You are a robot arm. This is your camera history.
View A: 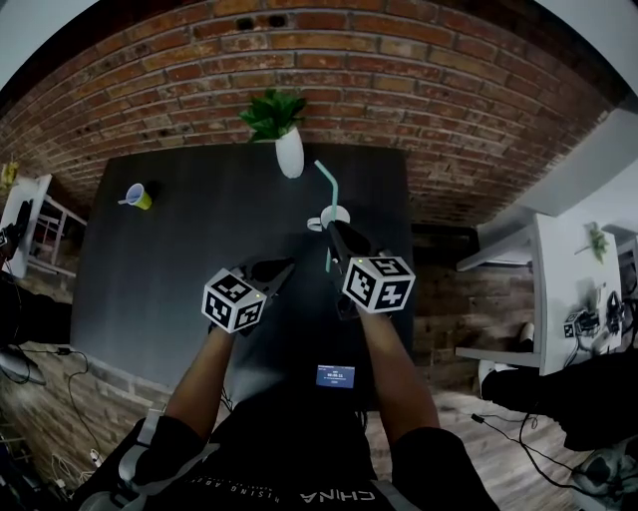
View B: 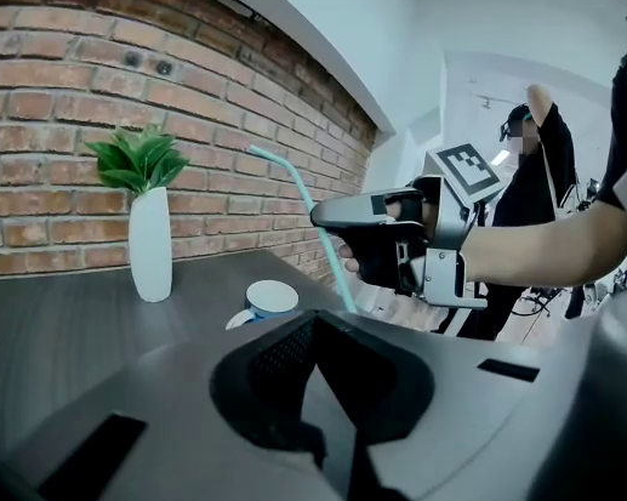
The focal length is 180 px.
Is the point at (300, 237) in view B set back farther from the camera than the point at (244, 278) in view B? Yes
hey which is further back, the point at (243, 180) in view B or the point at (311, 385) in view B The point at (243, 180) in view B
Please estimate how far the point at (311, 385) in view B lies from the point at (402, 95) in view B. 51.3 inches
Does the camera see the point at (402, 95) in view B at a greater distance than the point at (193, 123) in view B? Yes
